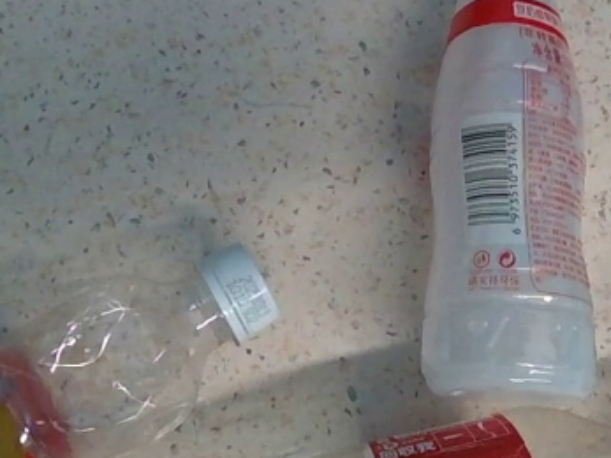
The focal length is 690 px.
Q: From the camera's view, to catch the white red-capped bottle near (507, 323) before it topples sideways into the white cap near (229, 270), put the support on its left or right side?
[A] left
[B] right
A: A
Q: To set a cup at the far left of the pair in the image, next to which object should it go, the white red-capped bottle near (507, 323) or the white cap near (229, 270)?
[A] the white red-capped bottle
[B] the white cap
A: B
